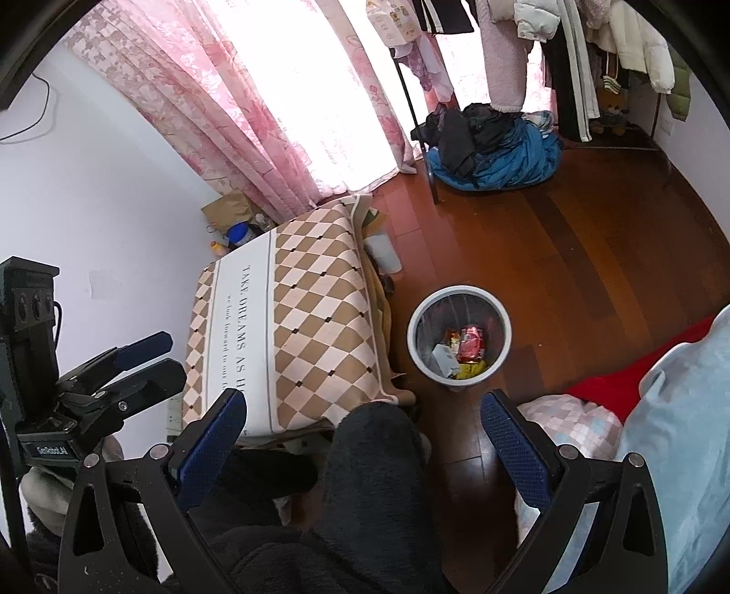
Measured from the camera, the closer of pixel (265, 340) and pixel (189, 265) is pixel (265, 340).
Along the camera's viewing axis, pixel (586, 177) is 88.1 cm out.
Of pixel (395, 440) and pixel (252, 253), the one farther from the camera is pixel (252, 253).
